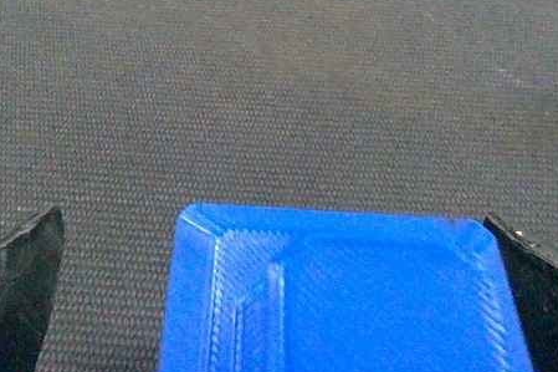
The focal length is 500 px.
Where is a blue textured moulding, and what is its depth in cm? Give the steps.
Position in the image: (298, 309)
Endpoints: (167, 306), (513, 306)
Size in the image = 513 - 167 = 346 px
Physical size ≈ 4.7 cm
Distance from the camera = focal length · physical size / size in the image = 500 · 4.7 / 346 = 6.8 cm
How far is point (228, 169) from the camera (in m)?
0.156
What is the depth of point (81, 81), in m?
0.179
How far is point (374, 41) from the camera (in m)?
0.194
